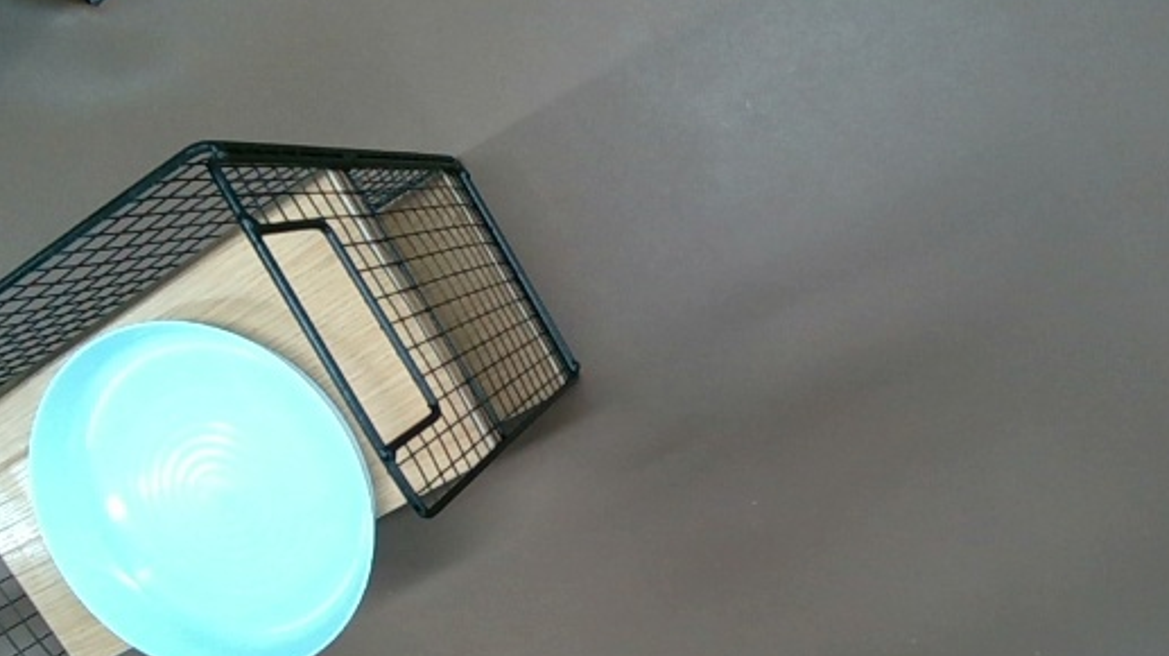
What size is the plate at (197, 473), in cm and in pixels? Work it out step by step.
Physical size ~ 17.7 cm
Edge pixels: (37, 417), (365, 581)
Size in the image = sqrt((365 - 37)**2 + (581 - 417)**2) = 367 px
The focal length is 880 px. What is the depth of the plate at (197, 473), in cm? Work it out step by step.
Distance = focal length * physical size / size in the image = 880 * 17.7 / 367 = 42.4 cm
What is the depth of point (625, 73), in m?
0.508
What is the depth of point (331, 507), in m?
0.423
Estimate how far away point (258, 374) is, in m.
0.406
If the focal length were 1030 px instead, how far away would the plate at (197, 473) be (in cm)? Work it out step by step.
Distance = focal length * physical size / size in the image = 1030 * 17.7 / 367 = 49.7 cm
